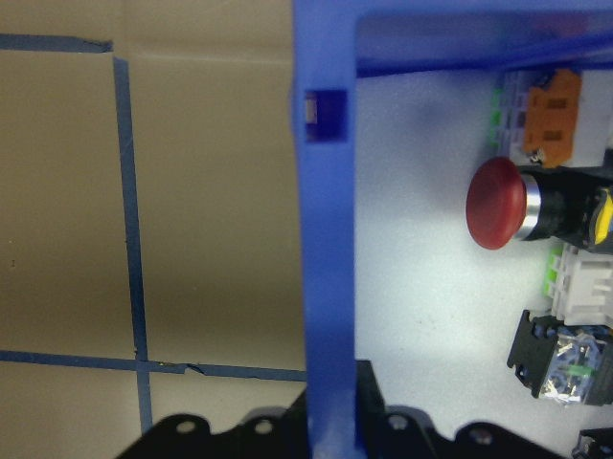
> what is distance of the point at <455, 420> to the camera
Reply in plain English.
Close to 10.6 inches.
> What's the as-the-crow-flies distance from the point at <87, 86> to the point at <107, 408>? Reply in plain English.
Approximately 10.1 inches.
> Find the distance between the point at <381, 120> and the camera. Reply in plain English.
8.6 inches or so.
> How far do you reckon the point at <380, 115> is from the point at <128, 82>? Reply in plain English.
7.1 inches or so.
